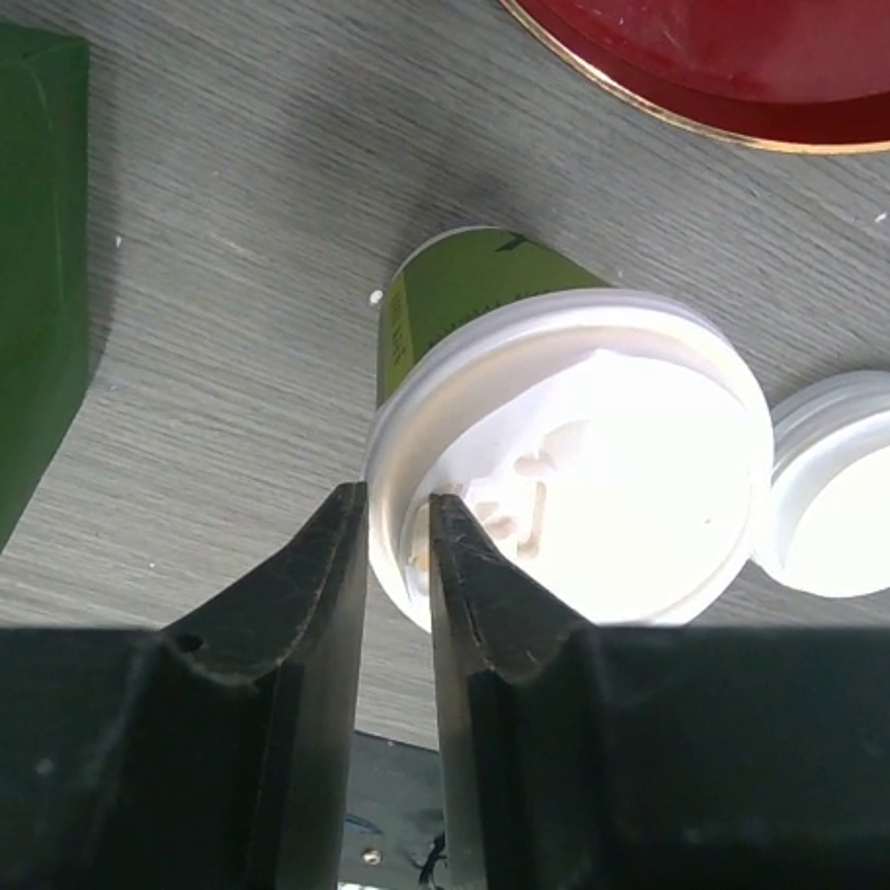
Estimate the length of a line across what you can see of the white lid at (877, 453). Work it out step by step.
Actual size: about 8.8 cm
Endpoints: (860, 595), (887, 374)
Size in pixels = sqrt((887 - 860)^2 + (595 - 374)^2) = 223 px
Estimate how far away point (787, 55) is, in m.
0.22
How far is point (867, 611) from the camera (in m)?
0.35
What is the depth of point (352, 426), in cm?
27.2
